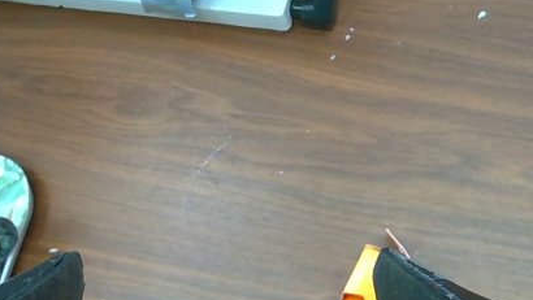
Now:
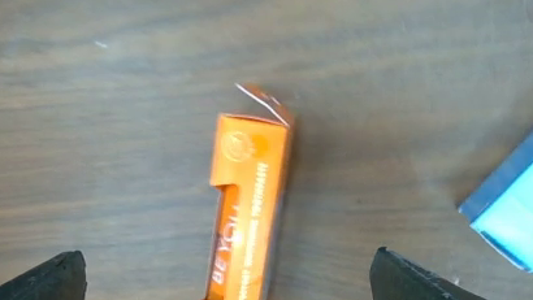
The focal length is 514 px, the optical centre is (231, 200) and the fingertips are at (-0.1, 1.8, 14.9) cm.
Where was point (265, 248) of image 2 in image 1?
out of view
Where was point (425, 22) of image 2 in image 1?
[526, 230]
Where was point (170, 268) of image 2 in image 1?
out of view
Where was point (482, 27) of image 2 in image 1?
out of view
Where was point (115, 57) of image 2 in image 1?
[287, 183]
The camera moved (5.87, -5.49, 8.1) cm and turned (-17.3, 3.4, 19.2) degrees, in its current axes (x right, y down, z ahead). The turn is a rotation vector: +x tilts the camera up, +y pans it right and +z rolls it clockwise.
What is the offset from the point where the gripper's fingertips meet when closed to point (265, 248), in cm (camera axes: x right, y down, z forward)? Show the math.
Same point in image 1: out of view, so can't triangulate
Depth ≈ 24.0 cm
Right of the camera = (x - centre x) × depth / focal length = (265 - 231) × 24.0 / 514 = 1.6 cm
Down from the camera = (y - centre y) × depth / focal length = (248 - 200) × 24.0 / 514 = 2.2 cm
Offset = (right, down, depth) - fingertips = (1.6, 2.2, 24.0) - (-0.1, 1.8, 14.9) = (1.7, 0.4, 9.1) cm
Between the fingers? no
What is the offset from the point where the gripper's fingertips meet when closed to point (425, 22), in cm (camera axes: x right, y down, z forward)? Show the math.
Same point in image 1: (526, 230)
Lens distortion: small
Corrected for the turn = (526, 230) rotated by (17.3, -3.4, -19.2) degrees = (470, -21)
Disparity in x = 470 - 425 = 45 px
Pixels from centre = 470 - 231 = 239 px
Depth = (focal length × move right - pixels from centre × move ahead) / disparity = (514 × 5.87 - 239 × 8.1) / 45 = (3017.18 - 1935.9) / 45 = 1081.28 / 45 = 24.0 cm
Right of the camera ≈ 9.2 cm
Down from the camera ≈ -8.4 cm
Offset = (right, down, depth) - fingertips = (9.2, -8.4, 24.0) - (-0.1, 1.8, 14.9) = (9.3, -10.2, 9.1) cm
Between the fingers? no
